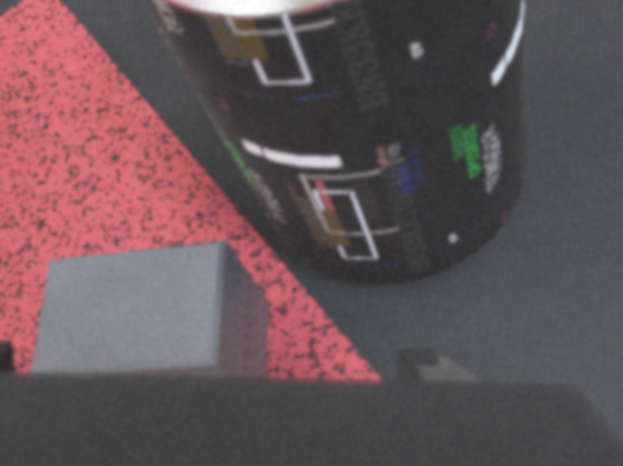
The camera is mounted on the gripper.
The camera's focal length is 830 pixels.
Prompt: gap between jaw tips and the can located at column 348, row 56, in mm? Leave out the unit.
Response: 59

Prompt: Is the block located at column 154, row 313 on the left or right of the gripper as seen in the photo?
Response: left

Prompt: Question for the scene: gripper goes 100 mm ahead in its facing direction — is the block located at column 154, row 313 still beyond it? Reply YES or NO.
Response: NO

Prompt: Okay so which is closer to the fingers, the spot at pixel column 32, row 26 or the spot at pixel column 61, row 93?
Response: spot at pixel column 61, row 93

